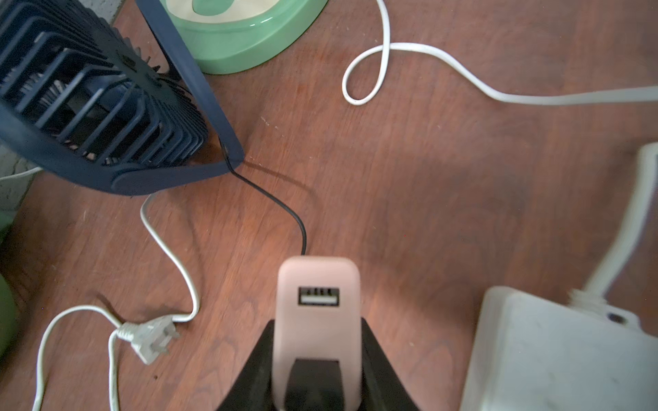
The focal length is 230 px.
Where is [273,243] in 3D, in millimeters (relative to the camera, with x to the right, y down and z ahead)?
(-44, 33, 210)

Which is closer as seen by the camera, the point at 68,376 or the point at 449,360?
the point at 449,360

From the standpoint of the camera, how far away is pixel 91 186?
0.149m

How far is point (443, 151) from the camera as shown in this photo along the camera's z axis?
19.5 centimetres

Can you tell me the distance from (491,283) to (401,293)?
0.210 feet

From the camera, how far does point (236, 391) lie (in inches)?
2.46

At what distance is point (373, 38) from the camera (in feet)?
0.778

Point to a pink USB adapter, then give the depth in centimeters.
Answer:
(317, 278), 7.4 centimeters

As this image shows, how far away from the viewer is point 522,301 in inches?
4.89

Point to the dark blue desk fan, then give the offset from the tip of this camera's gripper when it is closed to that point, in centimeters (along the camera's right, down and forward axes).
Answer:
[89, 107], offset (-14.8, -10.8, 5.1)

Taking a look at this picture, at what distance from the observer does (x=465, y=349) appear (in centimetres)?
16.2

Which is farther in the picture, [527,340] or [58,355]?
[58,355]

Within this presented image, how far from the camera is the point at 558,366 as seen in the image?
0.374 ft

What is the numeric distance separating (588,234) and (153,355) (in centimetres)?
35.6

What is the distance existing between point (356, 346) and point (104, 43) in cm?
25.0

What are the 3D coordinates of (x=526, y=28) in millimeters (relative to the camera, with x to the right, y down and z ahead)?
(182, -145, 204)

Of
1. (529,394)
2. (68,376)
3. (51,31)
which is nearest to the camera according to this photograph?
(529,394)

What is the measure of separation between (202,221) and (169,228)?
4.0 cm

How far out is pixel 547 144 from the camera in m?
0.179
